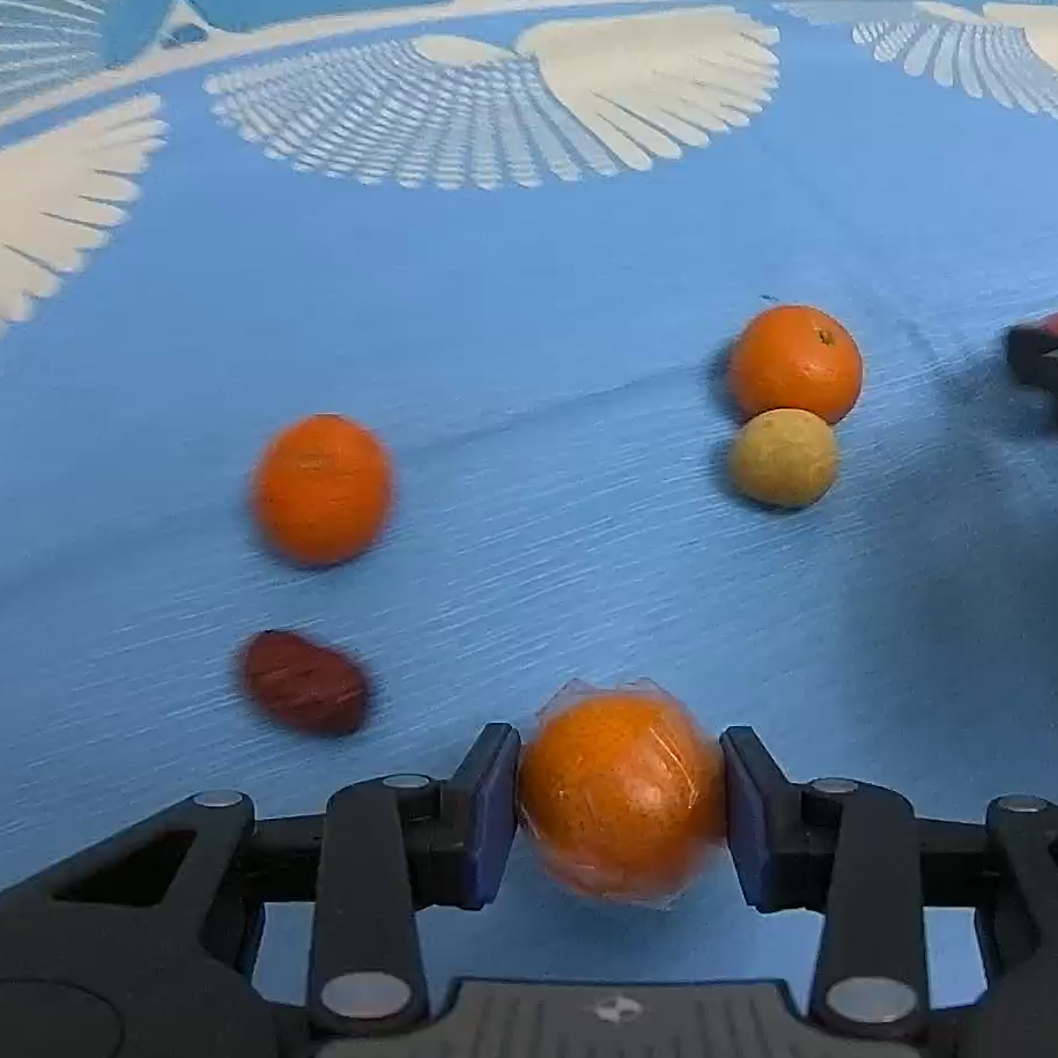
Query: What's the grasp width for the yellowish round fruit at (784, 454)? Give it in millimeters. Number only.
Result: 29
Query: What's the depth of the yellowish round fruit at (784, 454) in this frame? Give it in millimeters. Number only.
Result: 215
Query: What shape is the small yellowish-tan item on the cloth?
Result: Round, like a ball
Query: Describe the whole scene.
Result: A black two-jaw gripper holds an orange fruit in clear plastic wrap above a blue cloth with pale fan-like patterns. Two more orange fruits, a small yellowish-tan round item and a dark red, wrinkled item lie on the cloth. Part of another dark object shows at the right edge.
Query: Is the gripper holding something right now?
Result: Yes, it has something held between its two jaws.
